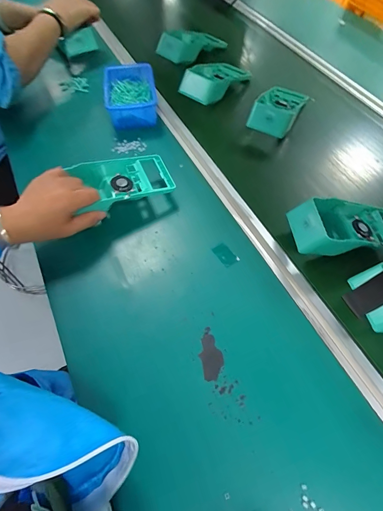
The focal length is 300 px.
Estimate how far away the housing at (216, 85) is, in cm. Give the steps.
Opposite edges: (181, 81), (249, 80)
Physical size ≈ 15.3 cm
Size in pixels = √((249 − 181)² + (81 − 80)²) = 68 px
Depth = focal length × physical size ÷ size in pixels = 300 × 15.3 ÷ 68 = 67.5 cm
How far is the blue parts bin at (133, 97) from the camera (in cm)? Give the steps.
Opposite edges: (129, 64), (129, 129)
Physical size ≈ 13.4 cm
Size in pixels = 129 − 64 = 65 px
Depth = focal length × physical size ÷ size in pixels = 300 × 13.4 ÷ 65 = 61.8 cm
